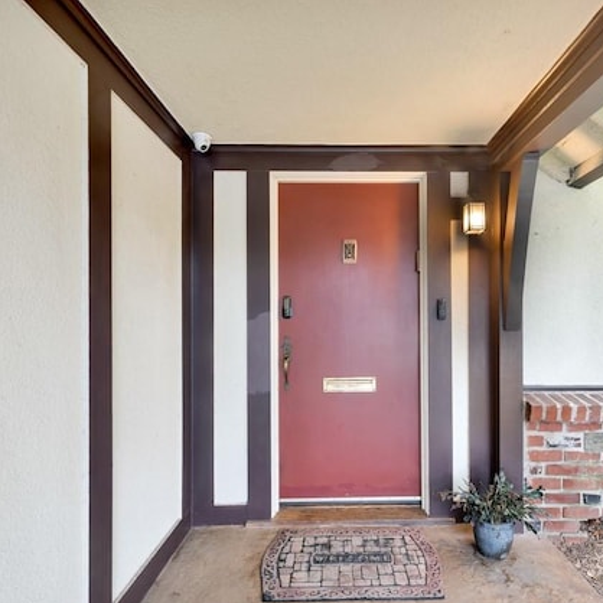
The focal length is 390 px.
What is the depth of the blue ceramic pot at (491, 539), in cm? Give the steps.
Endpoints: (473, 535), (514, 535)
True size ~ 19.5 cm
Size in the image = 514 - 473 = 41 px
Distance = focal length * true size / size in the image = 390 * 19.5 / 41 = 185.5 cm
